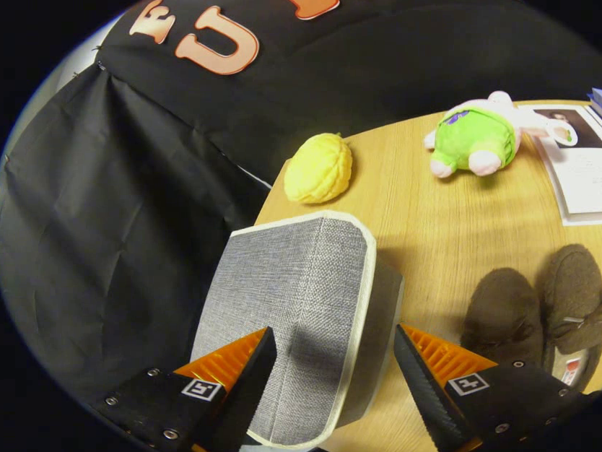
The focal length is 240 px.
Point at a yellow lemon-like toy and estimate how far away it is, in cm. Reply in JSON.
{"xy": [319, 168], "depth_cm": 42.9}
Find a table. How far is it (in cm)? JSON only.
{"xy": [442, 216], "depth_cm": 32.7}
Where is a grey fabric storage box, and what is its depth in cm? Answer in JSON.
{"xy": [291, 310], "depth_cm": 15.5}
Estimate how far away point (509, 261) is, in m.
0.230
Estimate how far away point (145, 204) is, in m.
0.642
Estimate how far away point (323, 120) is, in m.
0.646
